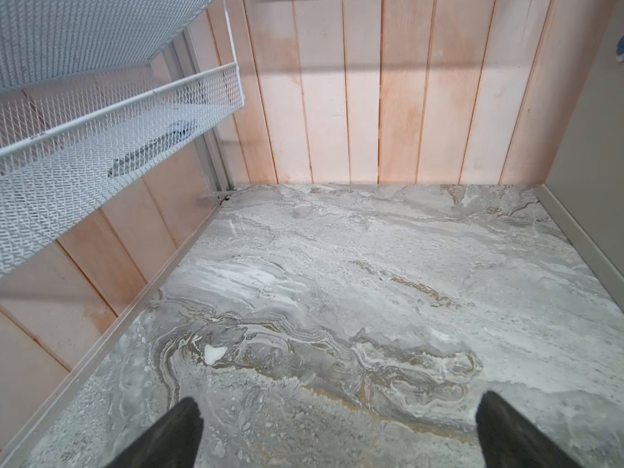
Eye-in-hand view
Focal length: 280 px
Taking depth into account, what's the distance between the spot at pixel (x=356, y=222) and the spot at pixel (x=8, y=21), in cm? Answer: Roughly 33.7 cm
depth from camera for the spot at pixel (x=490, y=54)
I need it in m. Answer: Roughly 0.371 m
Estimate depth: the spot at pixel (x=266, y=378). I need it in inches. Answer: Roughly 9.1 in
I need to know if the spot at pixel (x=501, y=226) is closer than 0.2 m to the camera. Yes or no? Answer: No
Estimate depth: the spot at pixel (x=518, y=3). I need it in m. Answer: Roughly 0.340 m
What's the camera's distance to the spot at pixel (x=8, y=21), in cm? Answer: Roughly 22.3 cm
